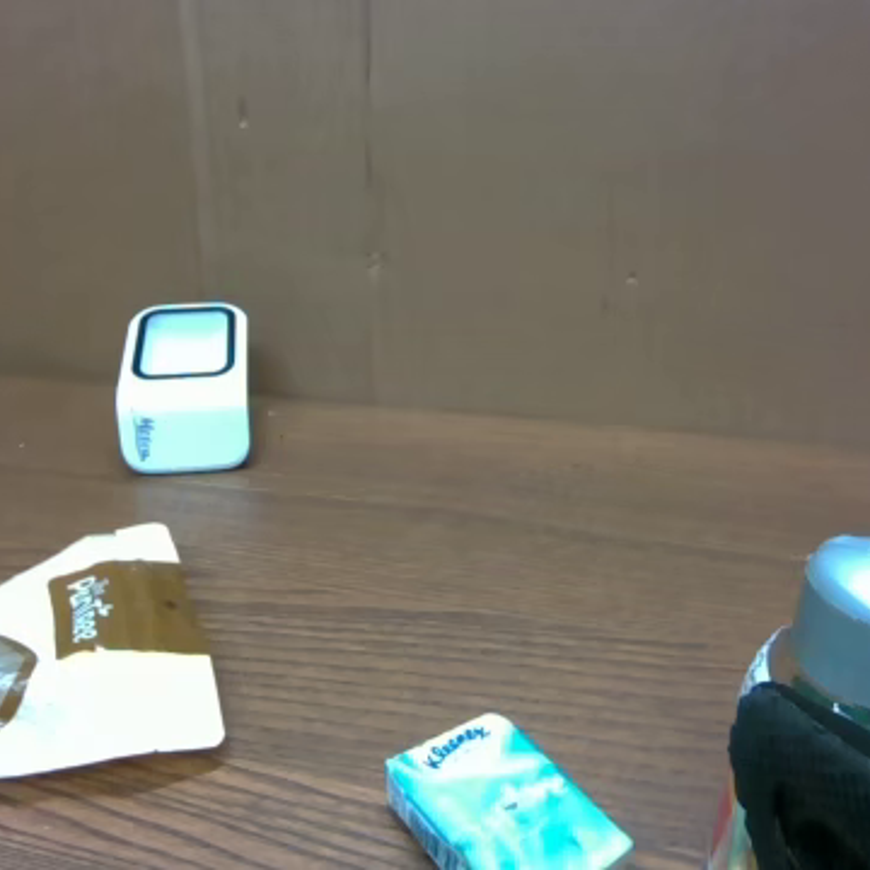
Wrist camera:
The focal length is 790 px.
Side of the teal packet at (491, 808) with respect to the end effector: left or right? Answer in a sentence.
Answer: For alignment with the teal packet at (491, 808), the direction of travel is right.
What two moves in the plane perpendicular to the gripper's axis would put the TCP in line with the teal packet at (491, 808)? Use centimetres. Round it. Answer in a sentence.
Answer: It's 4 centimetres right and 16 centimetres down in the gripper's frame.
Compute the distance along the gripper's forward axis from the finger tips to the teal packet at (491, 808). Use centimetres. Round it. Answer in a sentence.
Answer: The forward offset of the teal packet at (491, 808) from the gripper's fingertips along the gripper's axis is 12 centimetres.
